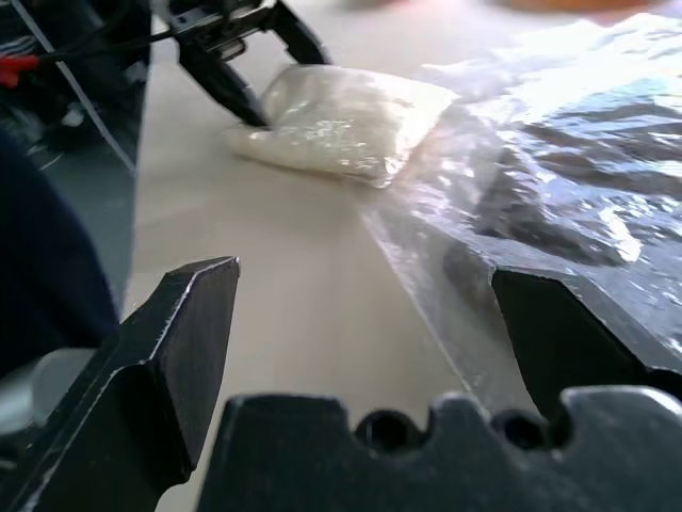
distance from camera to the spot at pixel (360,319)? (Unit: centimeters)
About 17.9 centimeters
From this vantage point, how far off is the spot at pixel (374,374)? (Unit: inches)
About 6.3 inches
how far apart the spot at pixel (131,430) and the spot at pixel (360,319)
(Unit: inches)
About 4.9 inches
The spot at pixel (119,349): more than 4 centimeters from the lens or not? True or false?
True
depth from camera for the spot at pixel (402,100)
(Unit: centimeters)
About 24.2 centimeters
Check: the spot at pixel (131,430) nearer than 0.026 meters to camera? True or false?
False
